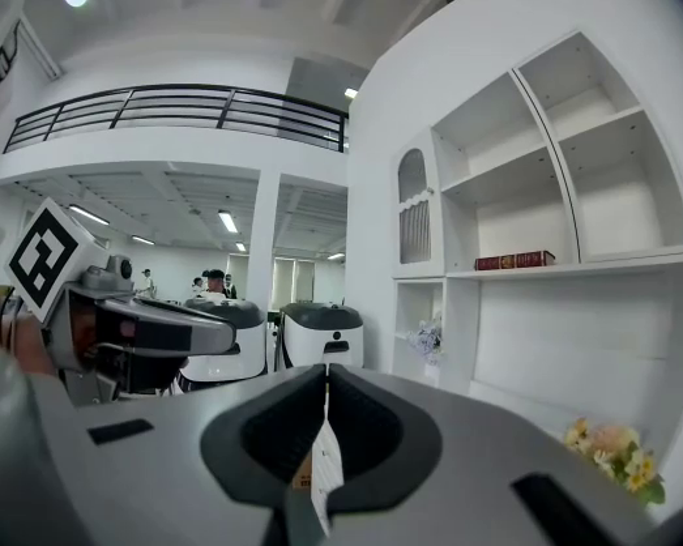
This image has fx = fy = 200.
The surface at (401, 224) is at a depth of 879 mm.
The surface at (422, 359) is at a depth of 952 mm.
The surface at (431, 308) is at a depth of 985 mm.
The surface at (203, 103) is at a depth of 1691 mm.
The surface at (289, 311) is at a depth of 1330 mm.
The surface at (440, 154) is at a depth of 705 mm.
